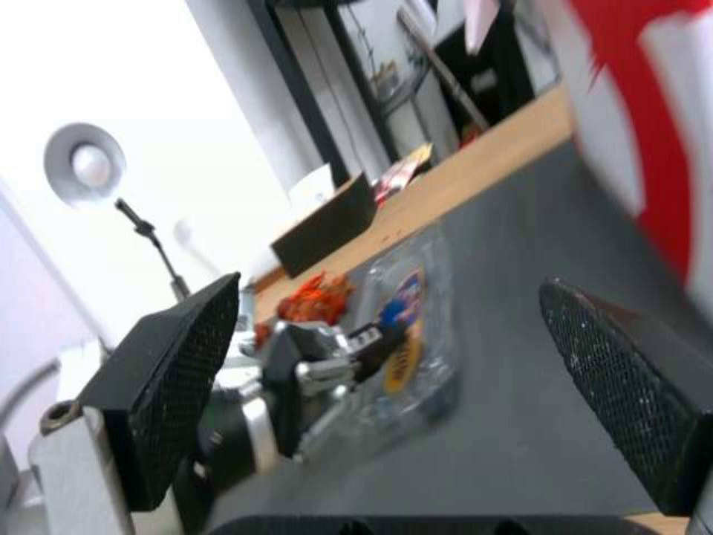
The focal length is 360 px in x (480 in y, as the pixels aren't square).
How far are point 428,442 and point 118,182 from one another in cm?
109.9

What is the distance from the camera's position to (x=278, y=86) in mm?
979

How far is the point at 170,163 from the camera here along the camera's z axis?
0.958 m

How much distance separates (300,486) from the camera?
32.5 cm

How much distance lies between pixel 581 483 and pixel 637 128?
0.151 metres

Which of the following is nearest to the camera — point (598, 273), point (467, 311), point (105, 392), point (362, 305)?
point (105, 392)

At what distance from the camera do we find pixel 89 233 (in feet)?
3.738

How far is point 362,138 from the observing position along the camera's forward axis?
4.377 feet

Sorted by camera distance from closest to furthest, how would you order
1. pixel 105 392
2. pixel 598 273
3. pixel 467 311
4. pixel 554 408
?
1. pixel 105 392
2. pixel 554 408
3. pixel 598 273
4. pixel 467 311

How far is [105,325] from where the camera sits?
1.288m

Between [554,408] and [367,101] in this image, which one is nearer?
[554,408]

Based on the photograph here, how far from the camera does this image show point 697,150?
0.153 meters

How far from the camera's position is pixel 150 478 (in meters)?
0.074

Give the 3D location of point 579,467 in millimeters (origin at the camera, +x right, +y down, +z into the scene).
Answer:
(118, 80, 191)

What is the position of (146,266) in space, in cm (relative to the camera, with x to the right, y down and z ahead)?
(-67.1, -0.1, 113.8)

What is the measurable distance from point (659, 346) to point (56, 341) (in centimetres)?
143.6

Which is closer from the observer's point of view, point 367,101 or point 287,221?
point 287,221

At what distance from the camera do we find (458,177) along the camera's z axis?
0.652 metres

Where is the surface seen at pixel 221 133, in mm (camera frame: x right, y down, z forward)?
(-335, -246, 882)

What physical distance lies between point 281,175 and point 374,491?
0.734 meters

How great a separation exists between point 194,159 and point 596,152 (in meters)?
0.897

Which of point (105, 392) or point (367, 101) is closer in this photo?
point (105, 392)

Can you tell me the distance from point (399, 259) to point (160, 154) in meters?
0.776
